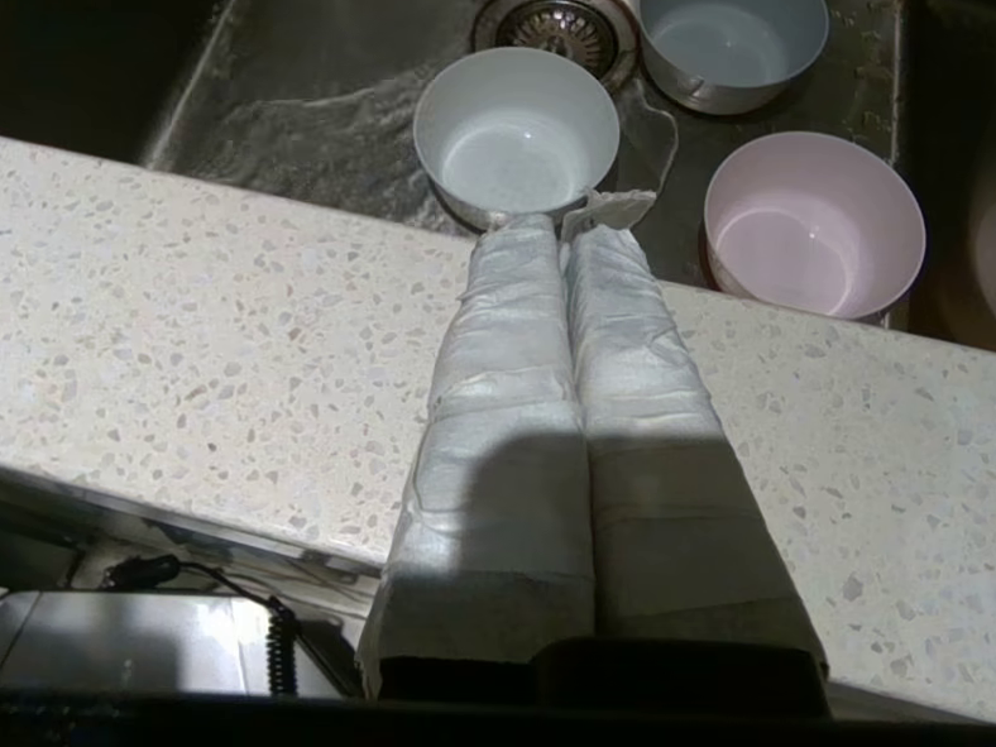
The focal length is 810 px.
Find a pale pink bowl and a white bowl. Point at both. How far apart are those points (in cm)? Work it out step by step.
Pale pink bowl: at (813, 225), depth ≈ 52.7 cm
White bowl: at (516, 135), depth ≈ 53.3 cm
Difference across the image ≈ 20.3 cm
Depth difference = 53.3 − 52.7 = 0.6 cm
Distance = √(difference across the image² + depth difference²) = √(20.3² + 0.6²) = 20.3 cm
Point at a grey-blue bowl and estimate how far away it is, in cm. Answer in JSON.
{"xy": [731, 23], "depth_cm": 57.6}
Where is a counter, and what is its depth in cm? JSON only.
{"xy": [47, 268], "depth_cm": 23.6}
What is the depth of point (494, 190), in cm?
51.6
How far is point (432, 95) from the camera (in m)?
0.51
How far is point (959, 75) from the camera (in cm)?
48.6
